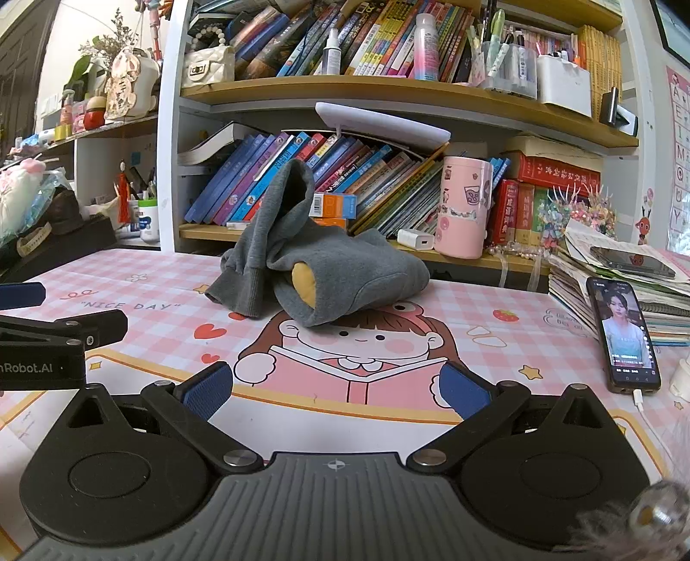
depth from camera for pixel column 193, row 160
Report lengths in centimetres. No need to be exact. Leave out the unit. 56
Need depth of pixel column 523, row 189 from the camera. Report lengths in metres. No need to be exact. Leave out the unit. 0.55
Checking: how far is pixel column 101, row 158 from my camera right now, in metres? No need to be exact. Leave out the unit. 0.73
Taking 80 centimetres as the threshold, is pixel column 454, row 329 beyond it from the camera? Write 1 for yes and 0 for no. 0
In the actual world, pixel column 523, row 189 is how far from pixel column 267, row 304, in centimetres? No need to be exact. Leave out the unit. 54
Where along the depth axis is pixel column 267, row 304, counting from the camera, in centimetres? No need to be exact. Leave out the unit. 38
